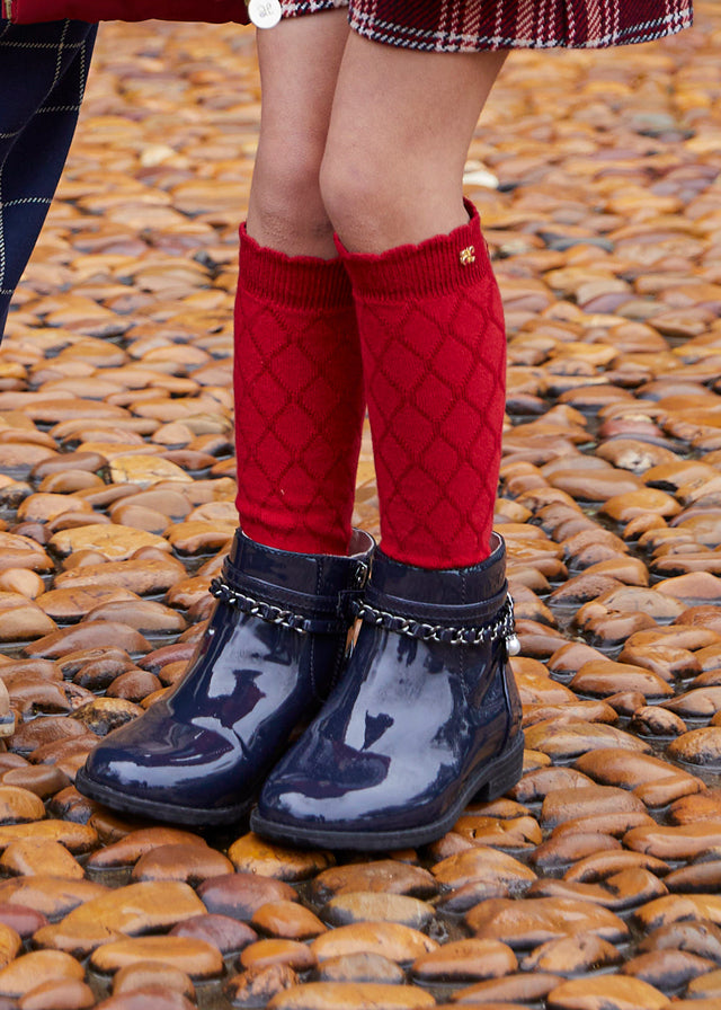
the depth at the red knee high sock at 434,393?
1.136 metres
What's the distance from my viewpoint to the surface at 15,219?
1.328 metres
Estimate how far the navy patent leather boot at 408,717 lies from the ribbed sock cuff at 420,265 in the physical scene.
0.259 metres
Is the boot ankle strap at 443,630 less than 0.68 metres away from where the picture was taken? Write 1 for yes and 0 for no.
0
